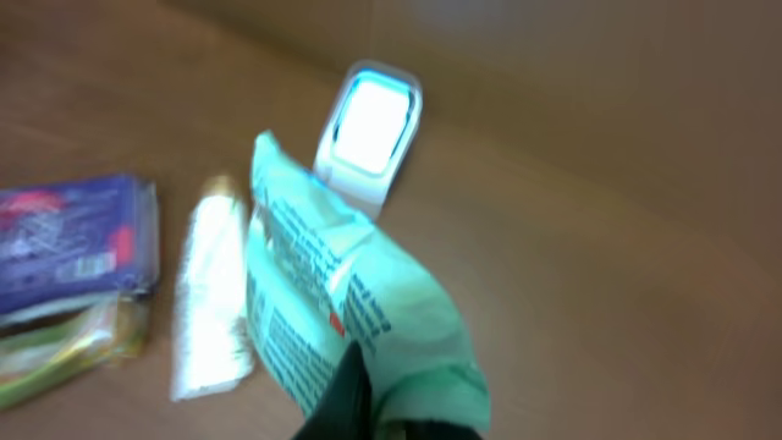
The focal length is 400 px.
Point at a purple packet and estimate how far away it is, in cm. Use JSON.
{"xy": [80, 257], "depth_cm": 37.1}
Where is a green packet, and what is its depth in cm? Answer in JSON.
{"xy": [340, 289], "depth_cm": 9.9}
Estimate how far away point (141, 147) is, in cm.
49.0
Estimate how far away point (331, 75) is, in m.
0.557
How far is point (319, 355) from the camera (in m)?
0.112
